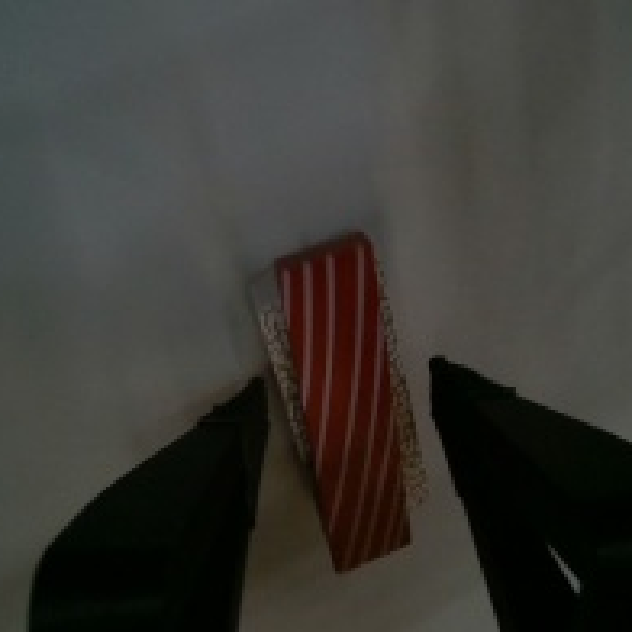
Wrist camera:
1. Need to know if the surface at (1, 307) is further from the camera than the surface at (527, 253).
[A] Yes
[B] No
B
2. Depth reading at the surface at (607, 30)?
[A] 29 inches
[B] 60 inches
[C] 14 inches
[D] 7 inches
D
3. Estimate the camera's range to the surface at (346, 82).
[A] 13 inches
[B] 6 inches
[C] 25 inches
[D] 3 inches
B
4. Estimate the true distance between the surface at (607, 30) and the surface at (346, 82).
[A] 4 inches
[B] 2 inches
A
